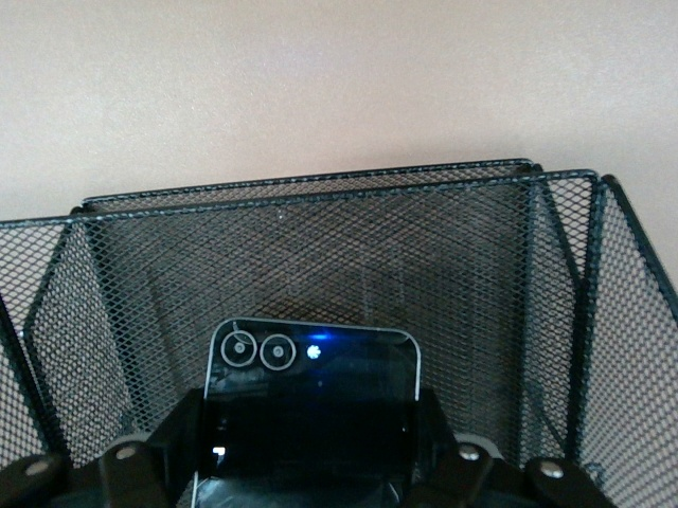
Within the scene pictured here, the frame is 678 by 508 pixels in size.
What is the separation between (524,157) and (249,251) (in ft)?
0.51

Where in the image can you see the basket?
(318, 185)

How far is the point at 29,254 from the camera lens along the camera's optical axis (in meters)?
0.18

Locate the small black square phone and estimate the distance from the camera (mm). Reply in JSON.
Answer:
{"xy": [313, 393], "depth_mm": 139}

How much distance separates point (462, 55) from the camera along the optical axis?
0.661 feet

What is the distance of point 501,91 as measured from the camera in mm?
206

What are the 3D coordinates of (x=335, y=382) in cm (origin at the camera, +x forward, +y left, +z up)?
(14.0, 0.2, -4.3)

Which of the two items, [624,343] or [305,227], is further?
[305,227]

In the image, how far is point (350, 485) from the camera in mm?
136

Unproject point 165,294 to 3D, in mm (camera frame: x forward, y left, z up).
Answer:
(236, 101, -23)

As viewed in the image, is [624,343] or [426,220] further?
[426,220]

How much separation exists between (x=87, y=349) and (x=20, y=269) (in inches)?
2.25

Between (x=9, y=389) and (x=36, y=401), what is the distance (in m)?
0.02

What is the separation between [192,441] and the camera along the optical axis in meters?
0.13

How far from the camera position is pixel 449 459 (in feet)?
0.35

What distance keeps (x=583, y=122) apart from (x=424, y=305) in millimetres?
127

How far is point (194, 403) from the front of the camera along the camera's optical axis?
0.14m

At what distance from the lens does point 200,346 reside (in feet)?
0.80

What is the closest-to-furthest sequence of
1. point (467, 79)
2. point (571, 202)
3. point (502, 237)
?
point (571, 202)
point (467, 79)
point (502, 237)
